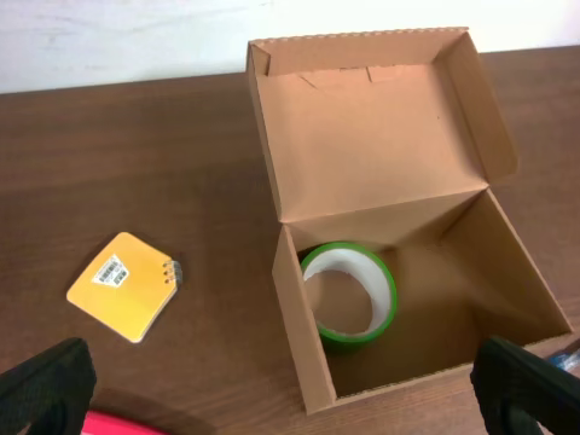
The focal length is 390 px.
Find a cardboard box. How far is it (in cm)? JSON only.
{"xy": [390, 150], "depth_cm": 34.2}
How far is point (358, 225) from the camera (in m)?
0.345
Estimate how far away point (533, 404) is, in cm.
7.4
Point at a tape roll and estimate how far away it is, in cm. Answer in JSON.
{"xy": [344, 257], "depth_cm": 37.2}
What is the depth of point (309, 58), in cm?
33.2
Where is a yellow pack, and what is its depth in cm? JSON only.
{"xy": [122, 290], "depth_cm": 35.4}
